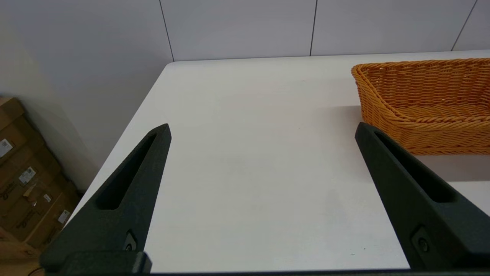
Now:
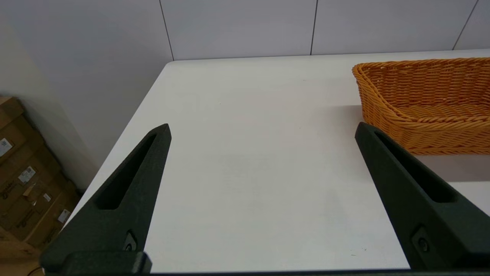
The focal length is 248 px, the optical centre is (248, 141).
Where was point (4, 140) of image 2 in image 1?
[4, 141]
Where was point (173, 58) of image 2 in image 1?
[173, 59]
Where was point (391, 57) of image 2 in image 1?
[390, 57]
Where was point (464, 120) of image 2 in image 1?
[462, 120]
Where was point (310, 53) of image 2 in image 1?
[310, 54]
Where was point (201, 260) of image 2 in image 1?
[202, 260]
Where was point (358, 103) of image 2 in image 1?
[357, 104]
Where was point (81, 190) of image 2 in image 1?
[81, 191]
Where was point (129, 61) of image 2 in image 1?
[129, 62]
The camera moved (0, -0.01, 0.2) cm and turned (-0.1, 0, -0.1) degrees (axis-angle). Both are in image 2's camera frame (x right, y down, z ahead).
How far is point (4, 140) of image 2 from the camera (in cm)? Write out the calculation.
In image 1: (4, 141)
Lens distortion: small
Corrected for the turn = (4, 141) rotated by (0.1, 0, 0.1) degrees = (4, 140)
Shift in x = 4 - 4 = 0 px, too small to triangulate
Depth by eye ≈ 73.7 cm
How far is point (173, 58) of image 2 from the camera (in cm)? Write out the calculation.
In image 1: (173, 59)
Lens distortion: small
Corrected for the turn = (173, 59) rotated by (0.1, 0, 0.1) degrees = (173, 58)
Shift in x = 173 - 173 = 0 px, too small to triangulate
Depth by eye ≈ 69.1 cm
